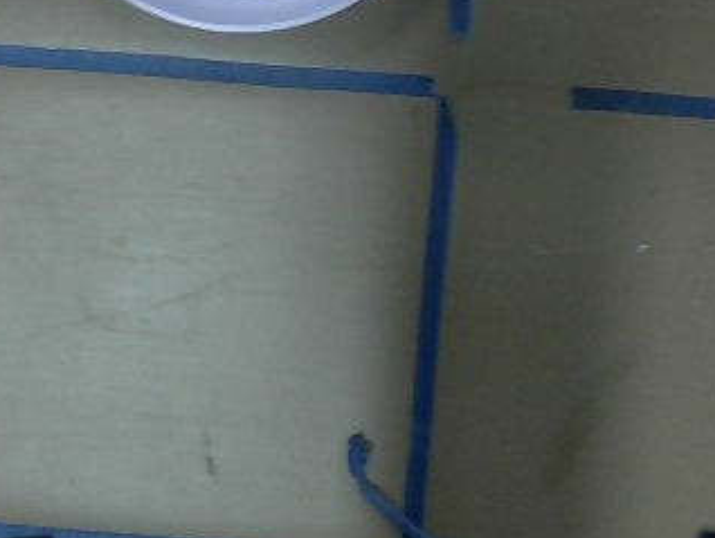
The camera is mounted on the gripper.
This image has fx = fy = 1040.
- Is the point at (66, 482) more distant from the camera than 120 centimetres? Write 1 for yes and 0 for no.
- 0
- Depth to the point at (288, 482), please. Round it.
- ~53 centimetres.
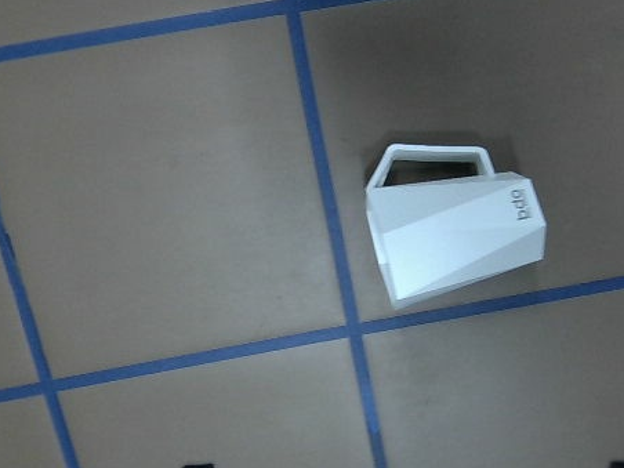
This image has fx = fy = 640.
- Is the point at (247, 159) more distant from the camera than 100 centimetres? Write 1 for yes and 0 for no.
- 0
- Depth to the point at (370, 222), please. Round it.
- ~46 centimetres.
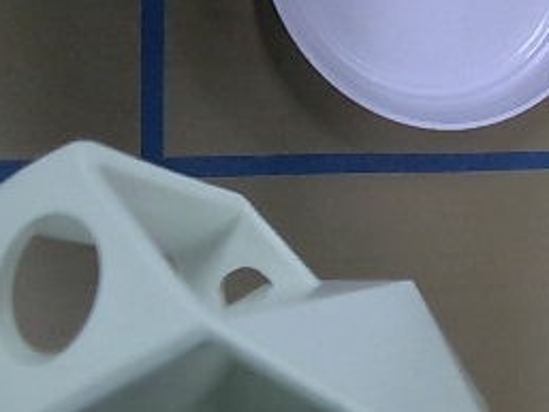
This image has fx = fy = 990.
- Is the point at (443, 52) more distant from the camera than 80 centimetres? Write 1 for yes and 0 for no.
- 0
- Depth to the point at (184, 131), please. Round it.
- ~47 centimetres.
